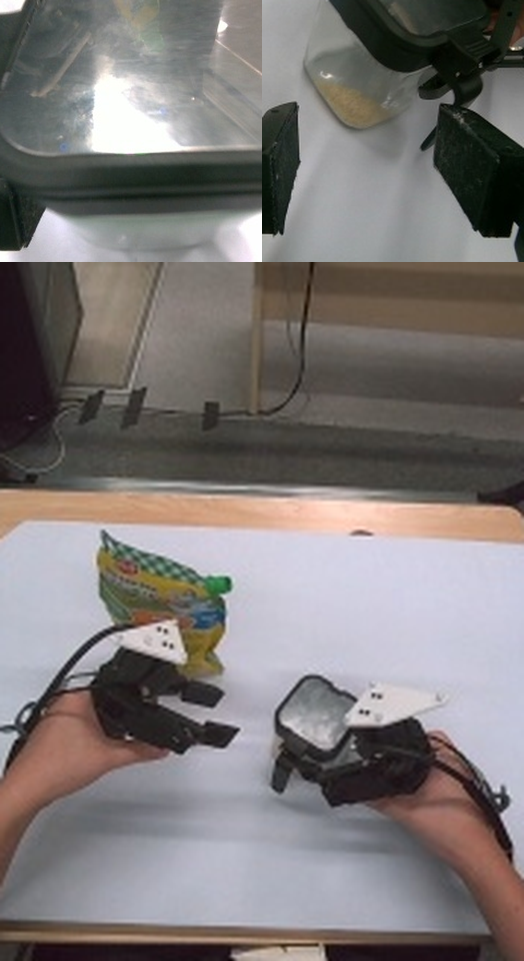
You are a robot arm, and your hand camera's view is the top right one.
depth of the point at column 460, row 243:
7.7 inches
the lidded container at pixel column 390, row 35–the point at column 272, row 63 distance:
4.1 inches
the lidded container at pixel column 390, row 35 camera distance:
5.2 inches
line length the point at column 370, row 188 to the point at column 460, row 243:
2.7 inches
closest between the point at column 370, row 188 and the point at column 467, row 31:
the point at column 467, row 31
